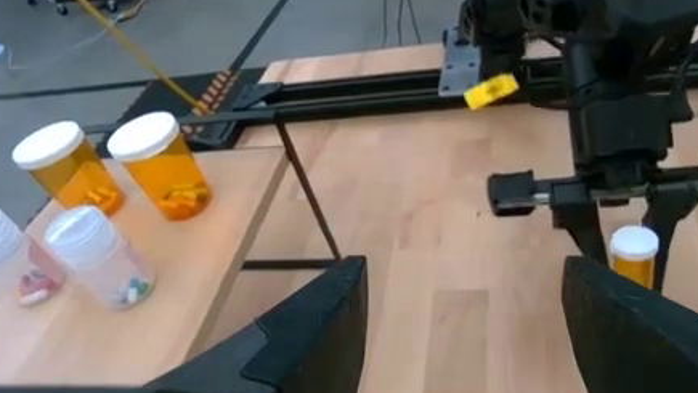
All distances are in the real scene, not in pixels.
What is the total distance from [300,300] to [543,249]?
0.416 m

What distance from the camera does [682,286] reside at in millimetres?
389

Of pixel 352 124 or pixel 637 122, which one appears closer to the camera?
pixel 637 122

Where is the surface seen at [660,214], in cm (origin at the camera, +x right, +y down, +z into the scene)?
(20.6, 1.2, 32.0)

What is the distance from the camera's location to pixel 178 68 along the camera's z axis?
3.072 m

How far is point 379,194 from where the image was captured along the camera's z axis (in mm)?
575

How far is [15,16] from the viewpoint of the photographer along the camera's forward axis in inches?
178.27

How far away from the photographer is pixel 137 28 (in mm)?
3702

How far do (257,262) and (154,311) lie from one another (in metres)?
0.223

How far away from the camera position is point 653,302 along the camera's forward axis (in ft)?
0.248

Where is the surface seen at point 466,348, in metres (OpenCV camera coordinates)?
(0.095, 0.123, 0.409)

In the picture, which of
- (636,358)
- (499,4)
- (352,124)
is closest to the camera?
(636,358)

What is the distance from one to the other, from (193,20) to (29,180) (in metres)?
1.563

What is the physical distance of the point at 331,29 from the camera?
2.954 metres

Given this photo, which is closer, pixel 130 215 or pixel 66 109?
pixel 130 215

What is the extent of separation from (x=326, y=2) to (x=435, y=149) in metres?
2.904

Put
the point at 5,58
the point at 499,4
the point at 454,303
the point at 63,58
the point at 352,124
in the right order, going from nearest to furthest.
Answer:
1. the point at 454,303
2. the point at 499,4
3. the point at 352,124
4. the point at 63,58
5. the point at 5,58

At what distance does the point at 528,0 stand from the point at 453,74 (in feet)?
0.971

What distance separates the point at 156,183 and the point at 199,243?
5.0 centimetres

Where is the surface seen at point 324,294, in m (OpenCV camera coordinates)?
(-0.004, 0.016, 0.089)

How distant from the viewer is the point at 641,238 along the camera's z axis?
0.963 feet

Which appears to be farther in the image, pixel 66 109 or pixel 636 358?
pixel 66 109

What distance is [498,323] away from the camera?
0.416m
